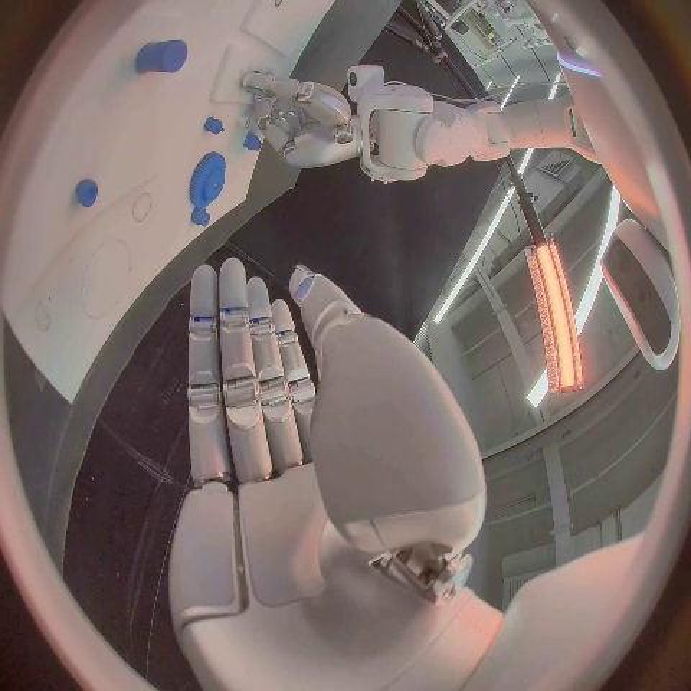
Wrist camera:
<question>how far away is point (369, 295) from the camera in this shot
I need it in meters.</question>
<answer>Approximately 1.25 m.</answer>
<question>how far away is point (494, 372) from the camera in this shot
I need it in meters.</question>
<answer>Approximately 2.15 m.</answer>
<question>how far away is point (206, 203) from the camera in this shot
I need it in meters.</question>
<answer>Approximately 0.19 m.</answer>
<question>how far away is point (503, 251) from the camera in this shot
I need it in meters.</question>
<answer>Approximately 2.41 m.</answer>
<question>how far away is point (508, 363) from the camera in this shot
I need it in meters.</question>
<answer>Approximately 2.00 m.</answer>
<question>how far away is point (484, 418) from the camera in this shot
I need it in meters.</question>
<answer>Approximately 2.11 m.</answer>
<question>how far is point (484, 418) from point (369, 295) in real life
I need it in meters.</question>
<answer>Approximately 2.22 m.</answer>
